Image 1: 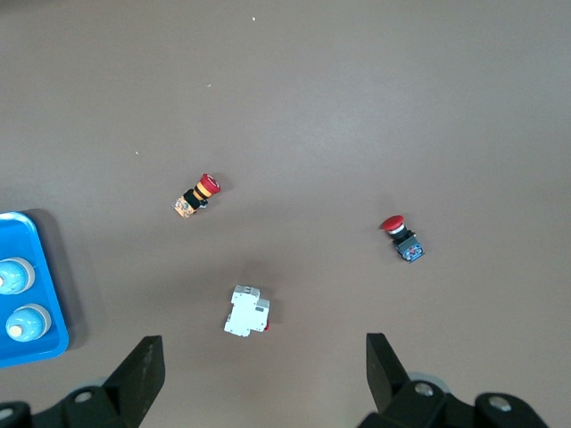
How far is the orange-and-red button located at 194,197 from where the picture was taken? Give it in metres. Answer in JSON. {"estimate_m": 0.566}
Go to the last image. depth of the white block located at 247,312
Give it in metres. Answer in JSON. {"estimate_m": 0.586}
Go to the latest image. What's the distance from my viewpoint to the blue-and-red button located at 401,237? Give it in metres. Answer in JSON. {"estimate_m": 0.580}
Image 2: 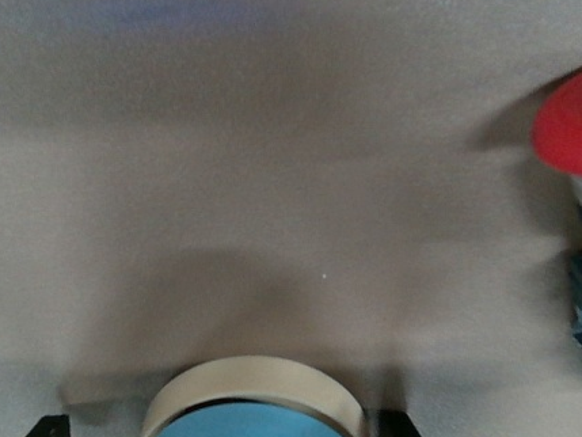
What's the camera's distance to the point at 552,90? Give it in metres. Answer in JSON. {"estimate_m": 0.103}
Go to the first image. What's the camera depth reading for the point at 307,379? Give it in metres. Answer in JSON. {"estimate_m": 0.645}
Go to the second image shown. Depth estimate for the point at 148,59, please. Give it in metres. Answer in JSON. {"estimate_m": 0.100}
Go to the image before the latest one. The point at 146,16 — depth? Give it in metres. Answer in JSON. {"estimate_m": 0.550}
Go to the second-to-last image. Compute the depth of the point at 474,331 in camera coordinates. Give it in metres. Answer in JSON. {"estimate_m": 0.631}
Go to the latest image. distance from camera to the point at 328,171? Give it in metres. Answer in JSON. {"estimate_m": 0.110}
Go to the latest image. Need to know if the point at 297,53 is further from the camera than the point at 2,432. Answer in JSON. {"estimate": false}
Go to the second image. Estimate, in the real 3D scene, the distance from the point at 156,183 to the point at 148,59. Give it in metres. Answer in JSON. {"estimate_m": 0.026}
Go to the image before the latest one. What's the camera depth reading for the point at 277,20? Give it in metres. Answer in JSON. {"estimate_m": 0.551}
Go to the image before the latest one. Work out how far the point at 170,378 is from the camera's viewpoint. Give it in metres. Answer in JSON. {"estimate_m": 0.644}
